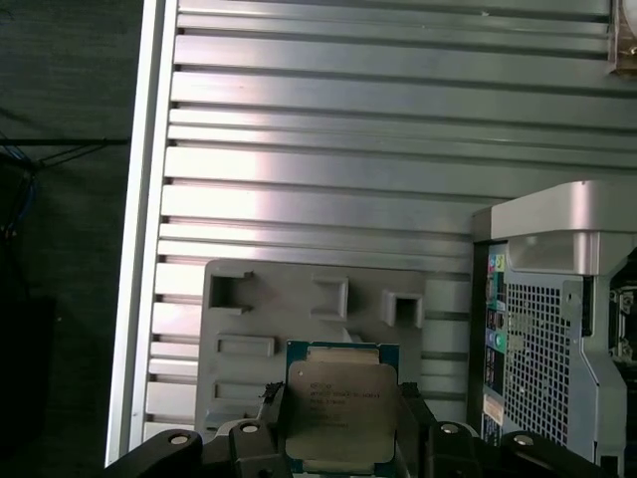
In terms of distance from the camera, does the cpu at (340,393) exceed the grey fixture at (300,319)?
no
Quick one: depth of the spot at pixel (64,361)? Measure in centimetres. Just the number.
122.6
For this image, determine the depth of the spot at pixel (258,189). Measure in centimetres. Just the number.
40.3
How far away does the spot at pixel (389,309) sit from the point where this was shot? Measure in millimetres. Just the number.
352
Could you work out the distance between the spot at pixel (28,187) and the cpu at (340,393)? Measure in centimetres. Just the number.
136.6
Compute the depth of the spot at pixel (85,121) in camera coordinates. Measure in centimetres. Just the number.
128.7
